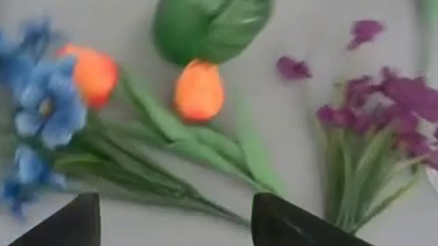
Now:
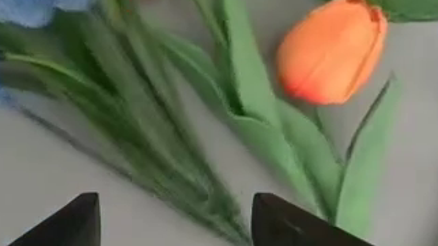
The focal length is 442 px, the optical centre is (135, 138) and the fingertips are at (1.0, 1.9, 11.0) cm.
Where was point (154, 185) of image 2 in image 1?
[150, 199]
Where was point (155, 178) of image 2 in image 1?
[147, 193]
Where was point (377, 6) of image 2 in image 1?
[206, 61]
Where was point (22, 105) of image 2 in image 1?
[66, 188]
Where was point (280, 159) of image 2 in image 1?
[203, 155]
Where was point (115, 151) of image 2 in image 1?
[124, 190]
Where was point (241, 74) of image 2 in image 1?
[162, 124]
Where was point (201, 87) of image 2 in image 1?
[146, 139]
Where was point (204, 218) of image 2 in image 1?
[180, 203]
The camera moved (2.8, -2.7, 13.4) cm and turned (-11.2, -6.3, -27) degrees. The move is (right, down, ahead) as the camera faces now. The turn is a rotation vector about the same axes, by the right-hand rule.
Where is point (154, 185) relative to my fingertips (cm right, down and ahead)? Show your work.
Same point in image 1: (150, 199)
Lens distortion: small
Corrected for the turn = (150, 199) rotated by (11.2, 6.3, 27) degrees = (188, 127)
Disparity in y = 127 - 185 = -58 px
Pixels from centre = 127 - 138 = -11 px
Depth = (focal length * move down - pixels from centre * move ahead) / disparity = (442 * (-2.7) - (-11) * 13.4) / (-58) = (-1193.4 - (-147.4)) / (-58) = -1046 / (-58) = 18.0 cm
Right of the camera = (x - centre x) * depth / focal length = (154 - 135) * 18.0 / 442 = 0.8 cm
Down from the camera = (y - centre y) * depth / focal length = (185 - 138) * 18.0 / 442 = 1.9 cm
From the fingertips = (right, down, depth) - fingertips = (0.8, 1.9, 18.0) - (1.0, 1.9, 11.0) = (-0.2, 0.0, 7.0) cm
Between the fingers? no
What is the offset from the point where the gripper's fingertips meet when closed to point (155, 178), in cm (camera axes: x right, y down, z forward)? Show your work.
Same point in image 1: (147, 193)
Lens distortion: small
Corrected for the turn = (147, 193) rotated by (11.2, 6.3, 27) degrees = (188, 120)
Disparity in y = 120 - 178 = -58 px
Pixels from centre = 120 - 138 = -18 px
Depth = (focal length * move down - pixels from centre * move ahead) / disparity = (442 * (-2.7) - (-18) * 13.4) / (-58) = (-1193.4 - (-241.2)) / (-58) = -952.2 / (-58) = 16.4 cm
Right of the camera = (x - centre x) * depth / focal length = (155 - 135) * 16.4 / 442 = 0.7 cm
Down from the camera = (y - centre y) * depth / focal length = (178 - 138) * 16.4 / 442 = 1.5 cm
From the fingertips = (right, down, depth) - fingertips = (0.7, 1.5, 16.4) - (1.0, 1.9, 11.0) = (-0.3, -0.4, 5.4) cm
Between the fingers? no
